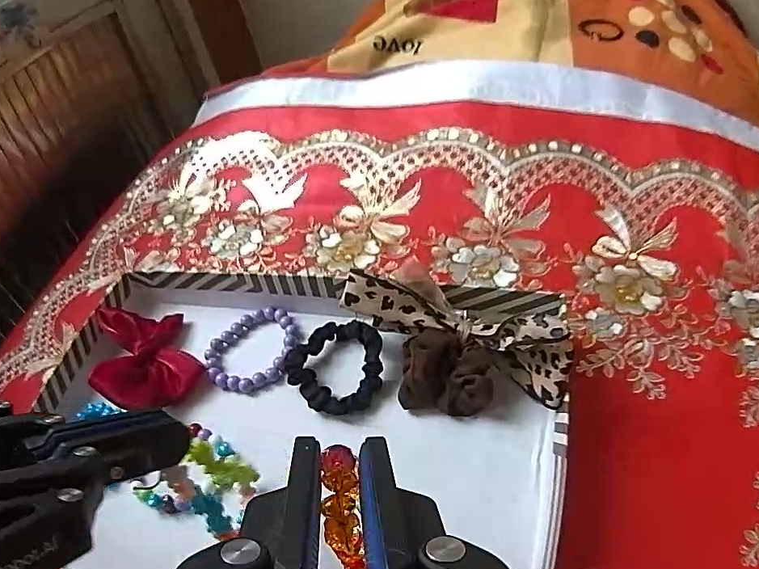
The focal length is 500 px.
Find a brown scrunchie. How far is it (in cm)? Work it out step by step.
Pixel: (443, 372)
Endpoints: (403, 368), (491, 377)
Size in the image = √((491 - 403)² + (377 - 368)²) = 88 px
Actual size ≈ 4.8 cm
Distance = focal length × actual size / size in the image = 500 × 4.8 / 88 = 27.3 cm
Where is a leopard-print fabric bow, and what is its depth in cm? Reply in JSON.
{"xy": [528, 346], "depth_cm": 24.0}
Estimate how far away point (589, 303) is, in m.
0.301
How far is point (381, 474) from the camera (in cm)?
10.3
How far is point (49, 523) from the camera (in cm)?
10.7
